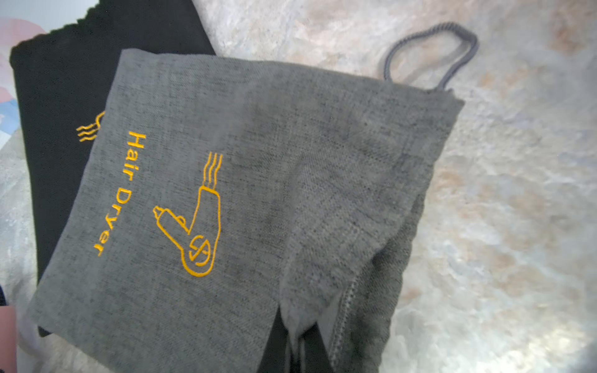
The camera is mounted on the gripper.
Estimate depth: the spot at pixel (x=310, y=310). 3.2 inches.
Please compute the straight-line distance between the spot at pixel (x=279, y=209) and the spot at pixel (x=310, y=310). 2.1 inches.
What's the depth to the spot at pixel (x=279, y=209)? 4.7 inches.
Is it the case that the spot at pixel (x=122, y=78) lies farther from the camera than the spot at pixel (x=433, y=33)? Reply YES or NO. YES.
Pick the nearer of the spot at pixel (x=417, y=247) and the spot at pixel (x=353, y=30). The spot at pixel (x=417, y=247).
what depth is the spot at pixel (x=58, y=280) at 6.4 inches.
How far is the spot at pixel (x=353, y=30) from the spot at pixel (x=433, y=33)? 1.7 inches.
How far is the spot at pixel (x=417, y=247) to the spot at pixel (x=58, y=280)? 10.1 inches.
